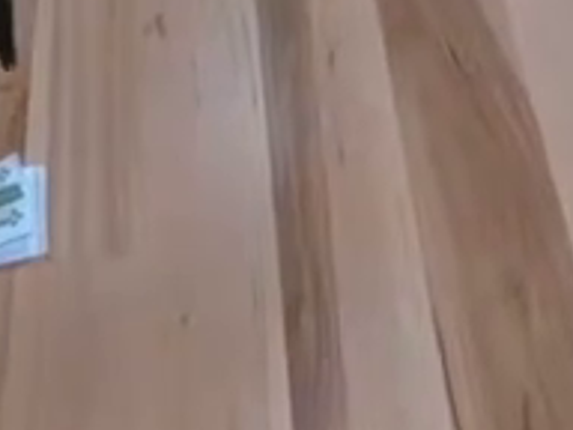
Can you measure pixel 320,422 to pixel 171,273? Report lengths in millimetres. 71 mm
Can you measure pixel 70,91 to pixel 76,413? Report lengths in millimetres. 133 mm
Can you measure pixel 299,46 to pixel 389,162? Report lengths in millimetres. 64 mm
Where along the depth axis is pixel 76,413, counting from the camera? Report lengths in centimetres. 28.2 cm
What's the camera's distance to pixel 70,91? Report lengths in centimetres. 36.1 cm
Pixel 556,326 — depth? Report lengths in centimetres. 28.7 cm
